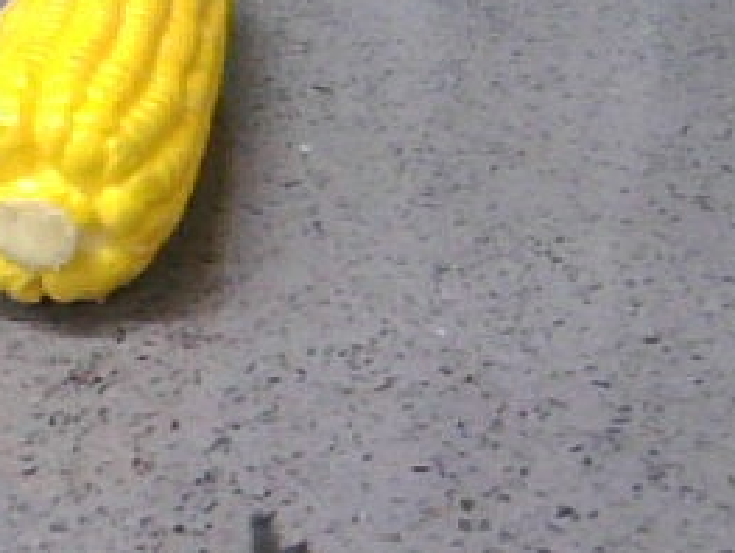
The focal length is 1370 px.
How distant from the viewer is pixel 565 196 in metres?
0.306

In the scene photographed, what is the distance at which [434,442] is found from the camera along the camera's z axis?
0.759ft

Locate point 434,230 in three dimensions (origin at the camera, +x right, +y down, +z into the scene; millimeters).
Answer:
(14, -10, 292)

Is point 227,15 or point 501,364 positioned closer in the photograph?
point 501,364

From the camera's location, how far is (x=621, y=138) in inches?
13.03

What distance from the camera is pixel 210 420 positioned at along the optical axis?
23.3 cm

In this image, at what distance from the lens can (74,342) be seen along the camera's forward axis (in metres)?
0.252

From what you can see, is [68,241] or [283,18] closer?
[68,241]

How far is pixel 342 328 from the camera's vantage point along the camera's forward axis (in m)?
0.259

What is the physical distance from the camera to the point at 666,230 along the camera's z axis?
0.970 feet

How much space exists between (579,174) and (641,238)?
0.029 metres

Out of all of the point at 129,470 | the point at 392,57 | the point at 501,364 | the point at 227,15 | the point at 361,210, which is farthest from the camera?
the point at 392,57

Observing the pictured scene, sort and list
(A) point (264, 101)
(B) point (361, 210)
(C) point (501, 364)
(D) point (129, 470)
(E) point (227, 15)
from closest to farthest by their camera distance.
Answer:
(D) point (129, 470) → (C) point (501, 364) → (B) point (361, 210) → (E) point (227, 15) → (A) point (264, 101)

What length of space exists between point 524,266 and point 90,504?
0.350 ft

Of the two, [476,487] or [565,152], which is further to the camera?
[565,152]

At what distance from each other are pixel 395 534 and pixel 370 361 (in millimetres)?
45

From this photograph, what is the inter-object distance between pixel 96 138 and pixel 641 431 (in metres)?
0.106

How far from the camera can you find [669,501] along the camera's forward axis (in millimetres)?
222

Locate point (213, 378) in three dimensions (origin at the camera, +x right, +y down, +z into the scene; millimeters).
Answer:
(-27, 18, 243)

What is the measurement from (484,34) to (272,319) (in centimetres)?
15.3

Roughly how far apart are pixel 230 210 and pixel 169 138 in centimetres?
4.5

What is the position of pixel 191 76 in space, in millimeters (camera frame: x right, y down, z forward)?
(-35, -40, 276)

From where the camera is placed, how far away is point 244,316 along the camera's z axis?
0.260 metres
